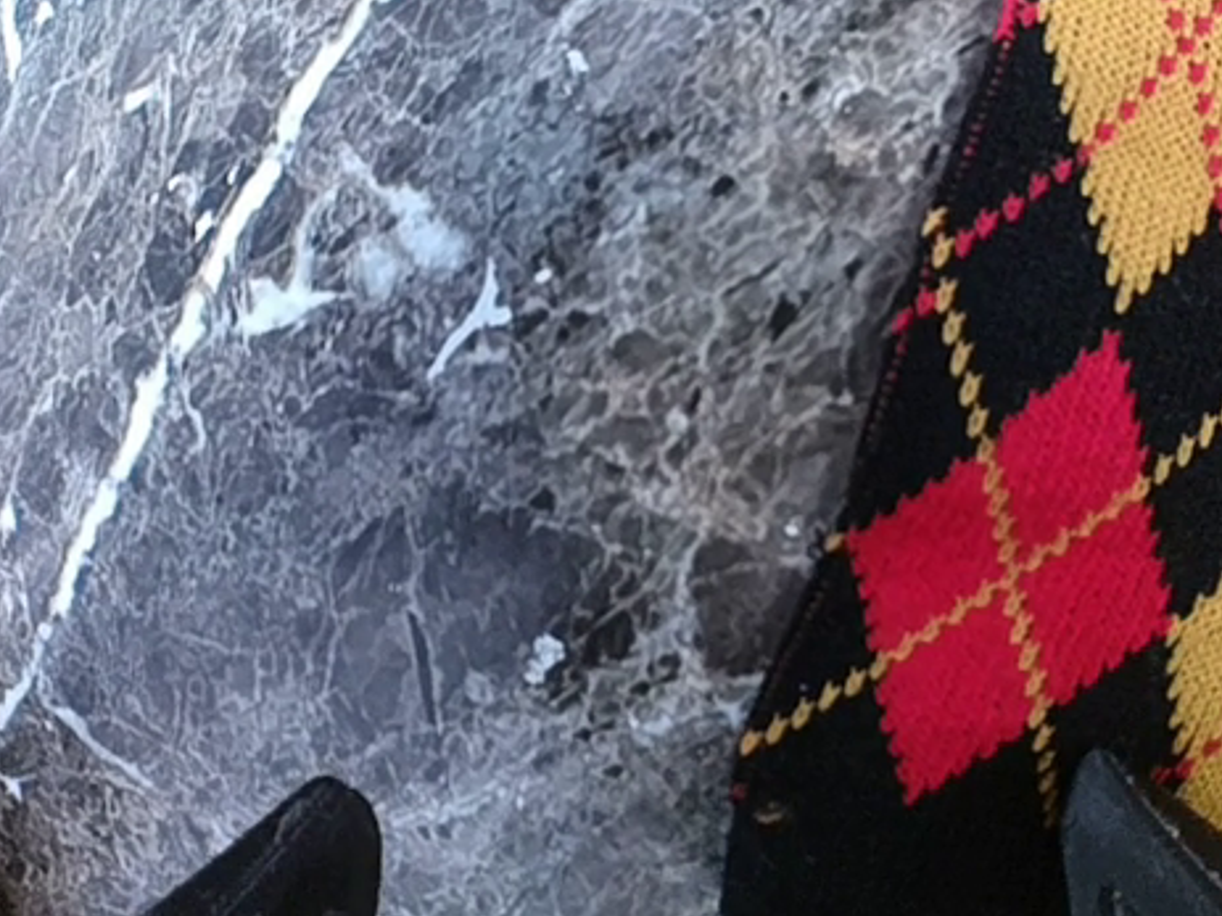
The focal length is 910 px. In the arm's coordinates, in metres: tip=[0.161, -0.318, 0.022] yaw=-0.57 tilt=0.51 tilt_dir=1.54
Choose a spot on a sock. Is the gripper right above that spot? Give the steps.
Sock: pixel (1194, 423)
Where the gripper would land: (742, 783)
Gap right in the image: about 0.050 m
Gap up in the image: about 0.043 m
Image right, in the arm's axes = (cos(yaw), sin(yaw)) = (cos(-0.57), sin(-0.57)) = (0.842, -0.540)
Image up, in the arm's axes = (-sin(yaw), cos(yaw)) = (0.540, 0.842)
Move = gap right * image right + gap up * image up = 0.050 * (0.842, -0.540) + 0.043 * (0.540, 0.842) = (0.065, 0.009) m
New position = tip + move = (0.161, -0.318) + (0.065, 0.009) = (0.226, -0.309) m
Distance to move = sqrt(0.065^2 + 0.009^2) = 0.066 m
Lined up (within 0.02 m)? 0.066 >= 0.02, so no
